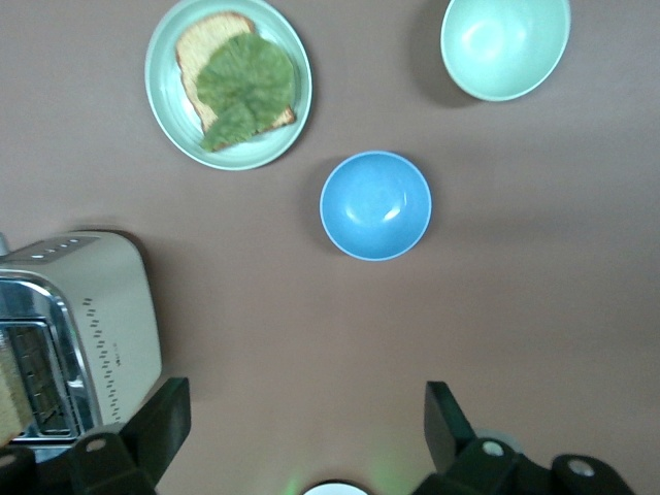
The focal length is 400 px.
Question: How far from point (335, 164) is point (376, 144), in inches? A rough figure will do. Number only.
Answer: 2

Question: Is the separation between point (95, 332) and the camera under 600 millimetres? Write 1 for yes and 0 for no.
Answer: 1

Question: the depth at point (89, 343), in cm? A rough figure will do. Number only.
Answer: 43

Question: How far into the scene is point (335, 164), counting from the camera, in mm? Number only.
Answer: 527

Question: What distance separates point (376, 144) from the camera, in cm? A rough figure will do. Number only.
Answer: 52

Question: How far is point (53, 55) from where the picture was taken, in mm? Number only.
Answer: 490

